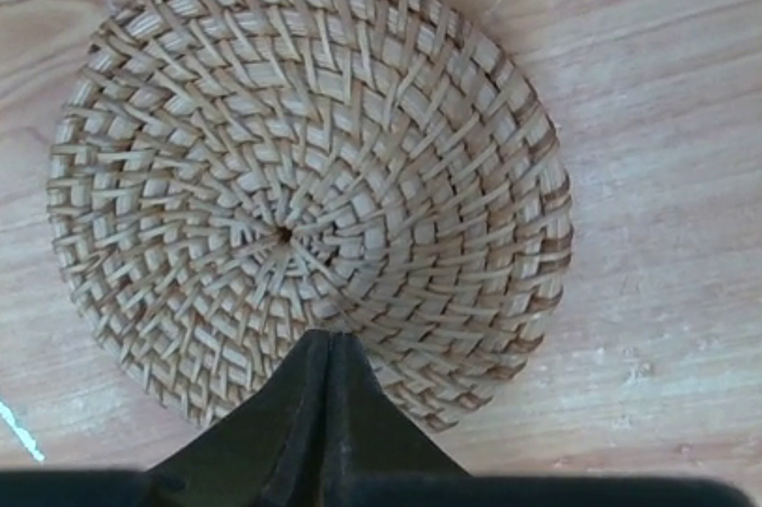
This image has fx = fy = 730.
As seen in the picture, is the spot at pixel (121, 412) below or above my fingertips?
Below.
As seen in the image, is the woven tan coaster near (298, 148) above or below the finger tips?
Above.
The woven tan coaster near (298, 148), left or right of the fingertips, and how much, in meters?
Left 0.006 metres.
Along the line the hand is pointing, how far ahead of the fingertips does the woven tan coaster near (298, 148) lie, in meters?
0.024 metres.
